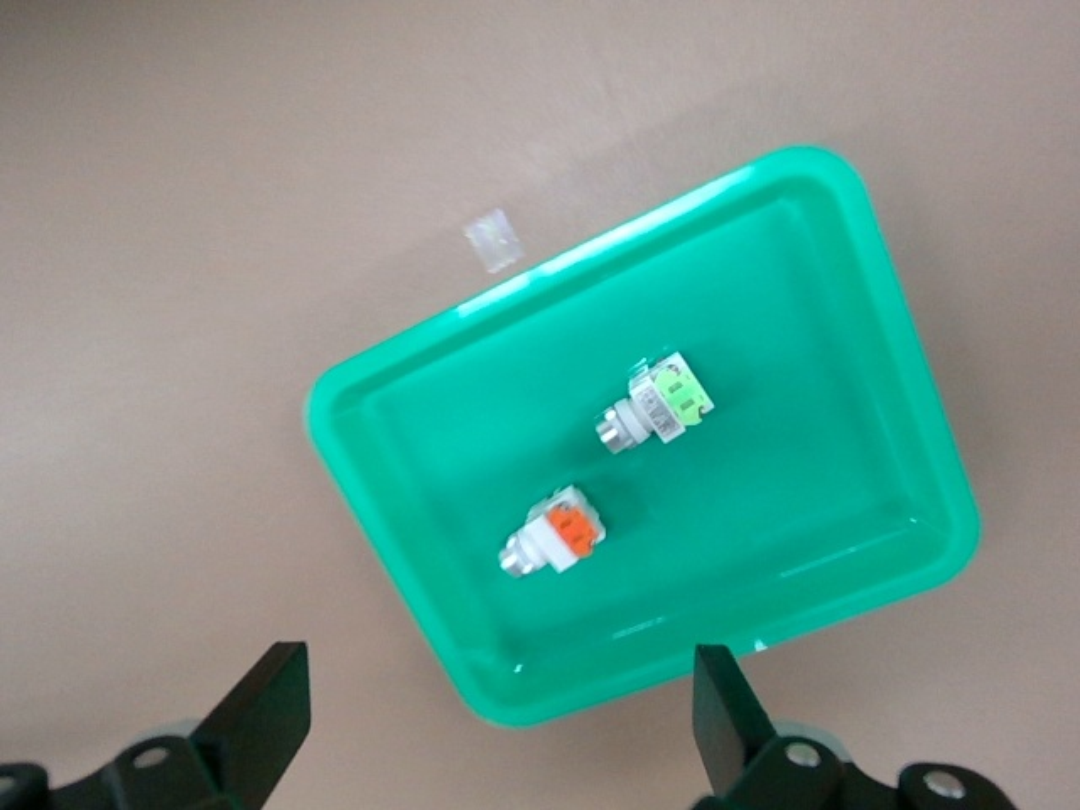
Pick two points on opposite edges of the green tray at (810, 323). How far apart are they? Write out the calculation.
True size: about 33.1 cm
Opposite edges: (374, 546), (920, 345)
Size in pixels = sqrt((920 - 374)^2 + (546 - 345)^2) = 582 px
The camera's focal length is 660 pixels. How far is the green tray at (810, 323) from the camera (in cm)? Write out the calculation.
Distance from the camera = focal length * true size / size in pixels = 660 * 33.1 / 582 = 37.5 cm
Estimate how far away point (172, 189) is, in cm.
38.3
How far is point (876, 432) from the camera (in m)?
0.384
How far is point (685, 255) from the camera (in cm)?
36.8
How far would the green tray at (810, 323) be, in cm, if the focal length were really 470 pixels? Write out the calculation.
Distance from the camera = focal length * true size / size in pixels = 470 * 33.1 / 582 = 26.7 cm
